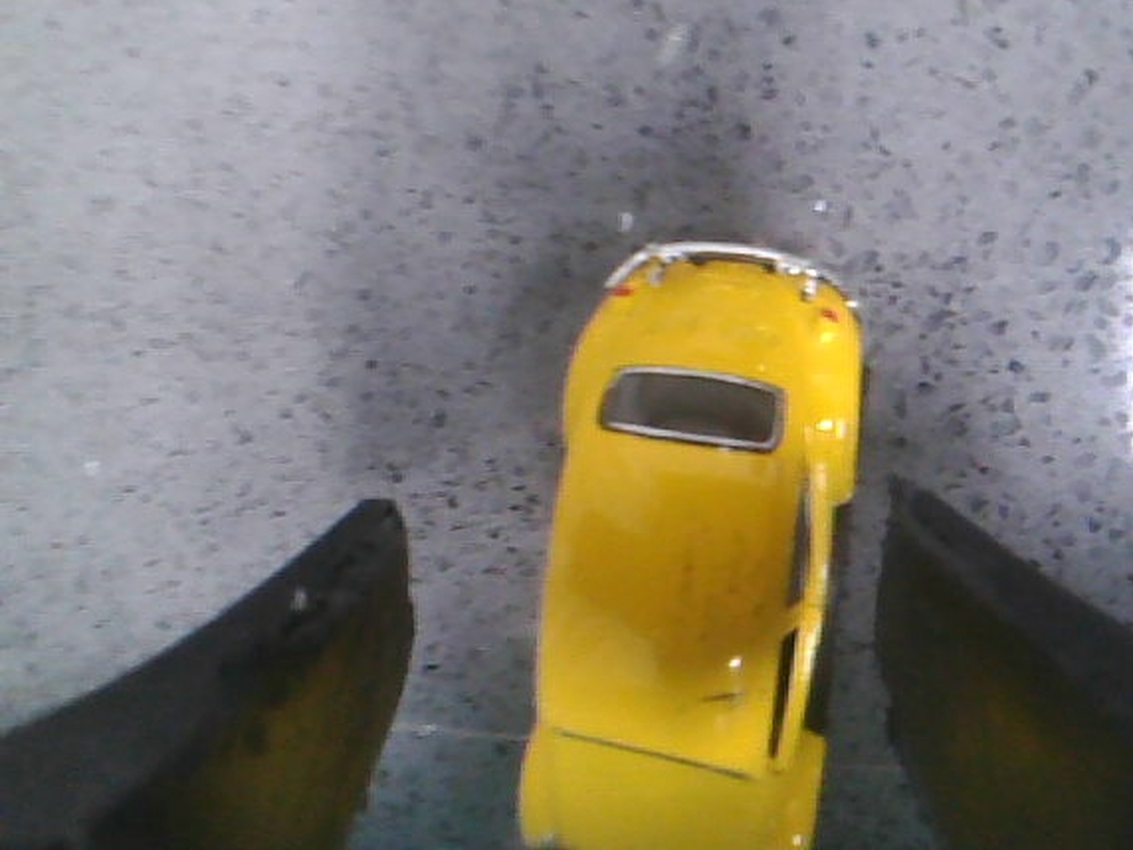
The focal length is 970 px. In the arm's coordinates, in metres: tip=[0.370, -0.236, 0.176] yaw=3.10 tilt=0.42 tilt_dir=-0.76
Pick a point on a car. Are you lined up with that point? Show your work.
Car: pixel (716, 373)
Spot straight below the gripper: (665, 573)
Error right in the image ≈ 0.004 m
Error up in the image ≈ 0.026 m
Image right, in the arm's axes = (cos(yaw), sin(yaw)) = (cos(3.10), sin(3.10)) = (-0.999, 0.042)
Image up, in the arm's axes = (-sin(yaw), cos(yaw)) = (-0.042, -0.999)
Move = error right × image right + error up × image up = 0.004 × (-0.999, 0.042) + 0.026 × (-0.042, -0.999) = (-0.005, -0.026) m
New position = tip + move = (0.370, -0.236) + (-0.005, -0.026) = (0.365, -0.262) m
Distance to move = √((-0.005)² + (-0.026)²) = 0.026 m
Lined up (within 0.02 m)? 0.026 ≥ 0.02, so no
